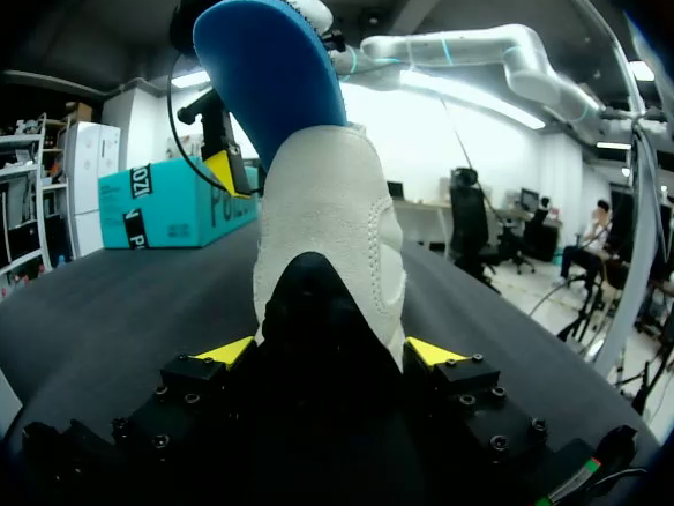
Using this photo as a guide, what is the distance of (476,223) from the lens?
5.767ft

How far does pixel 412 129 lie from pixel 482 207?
6.119ft

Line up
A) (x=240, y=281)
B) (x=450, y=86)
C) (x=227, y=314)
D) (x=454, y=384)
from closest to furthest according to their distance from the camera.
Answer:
(x=454, y=384)
(x=227, y=314)
(x=240, y=281)
(x=450, y=86)

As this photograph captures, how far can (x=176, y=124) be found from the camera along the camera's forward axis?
2709 mm

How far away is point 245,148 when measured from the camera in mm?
2766

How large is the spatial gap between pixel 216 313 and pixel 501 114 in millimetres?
4790

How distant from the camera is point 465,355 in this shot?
119 millimetres

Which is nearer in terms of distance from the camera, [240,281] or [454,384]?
[454,384]

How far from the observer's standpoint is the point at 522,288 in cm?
213.6

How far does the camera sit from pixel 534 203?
3.26 metres

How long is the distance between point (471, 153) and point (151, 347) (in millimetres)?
4077

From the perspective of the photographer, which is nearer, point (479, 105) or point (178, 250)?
point (178, 250)

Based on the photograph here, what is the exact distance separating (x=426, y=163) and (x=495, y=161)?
4.536ft

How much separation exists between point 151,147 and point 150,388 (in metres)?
4.12

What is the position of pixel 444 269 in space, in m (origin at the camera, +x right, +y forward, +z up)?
(0.147, 0.309, -0.022)

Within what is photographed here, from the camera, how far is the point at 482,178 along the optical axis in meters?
3.25

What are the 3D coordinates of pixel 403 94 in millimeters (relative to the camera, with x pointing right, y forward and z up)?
(955, 2856, 2264)

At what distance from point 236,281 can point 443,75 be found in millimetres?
3553

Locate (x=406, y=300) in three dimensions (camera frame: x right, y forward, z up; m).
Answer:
(0.064, 0.216, -0.044)

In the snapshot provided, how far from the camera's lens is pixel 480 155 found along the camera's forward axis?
316.2 centimetres

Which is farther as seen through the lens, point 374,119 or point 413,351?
point 374,119

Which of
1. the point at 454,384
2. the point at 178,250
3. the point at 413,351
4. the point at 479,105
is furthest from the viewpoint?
the point at 479,105

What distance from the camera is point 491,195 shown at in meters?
3.30
